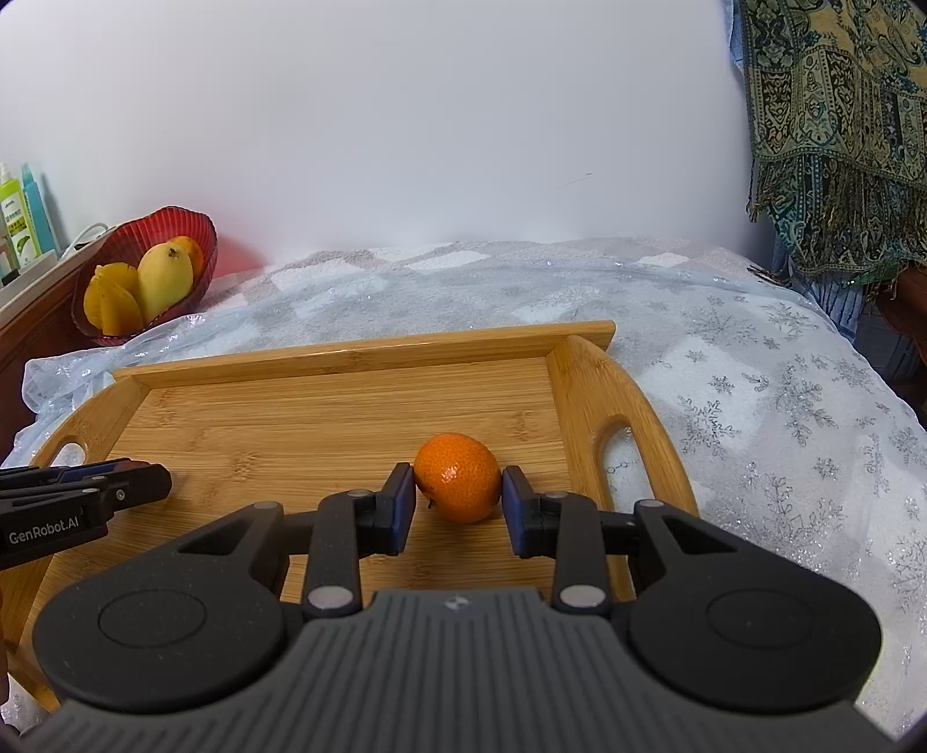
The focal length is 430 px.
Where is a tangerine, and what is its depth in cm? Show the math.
Location: (456, 484)
Edges: (457, 432), (457, 522)
Size in pixels = 522 - 432 = 90 px
True size: about 3.1 cm
Distance from the camera = focal length * true size / size in pixels = 430 * 3.1 / 90 = 14.8 cm
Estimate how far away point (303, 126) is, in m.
0.46
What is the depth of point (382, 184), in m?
0.51
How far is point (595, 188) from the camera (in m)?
0.50
